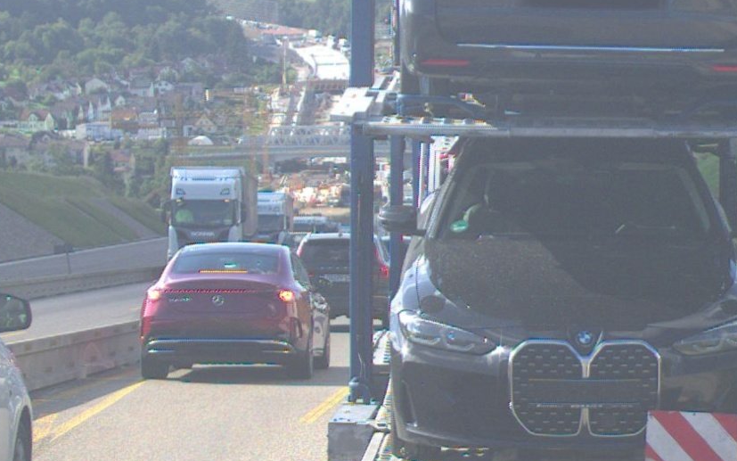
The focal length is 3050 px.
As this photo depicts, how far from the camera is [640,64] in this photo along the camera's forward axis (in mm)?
14249

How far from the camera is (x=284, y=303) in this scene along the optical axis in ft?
104

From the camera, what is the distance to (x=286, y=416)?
25394 millimetres

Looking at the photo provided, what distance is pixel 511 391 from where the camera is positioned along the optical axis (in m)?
13.8

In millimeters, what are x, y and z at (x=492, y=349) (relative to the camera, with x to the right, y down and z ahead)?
(569, 541, 13979)

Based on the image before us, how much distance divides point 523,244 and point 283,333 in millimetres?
17415

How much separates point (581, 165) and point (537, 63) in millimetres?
1420

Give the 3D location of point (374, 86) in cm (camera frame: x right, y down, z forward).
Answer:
(3, -80, 1712)

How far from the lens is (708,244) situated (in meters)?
14.3

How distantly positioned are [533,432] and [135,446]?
8.43m

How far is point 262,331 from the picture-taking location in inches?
1233

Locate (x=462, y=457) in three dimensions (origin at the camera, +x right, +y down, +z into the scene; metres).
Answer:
(0.43, 1.05, 14.14)

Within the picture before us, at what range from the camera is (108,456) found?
20.8 meters

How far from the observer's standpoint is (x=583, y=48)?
46.8 ft

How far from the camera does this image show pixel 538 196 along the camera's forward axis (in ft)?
53.4
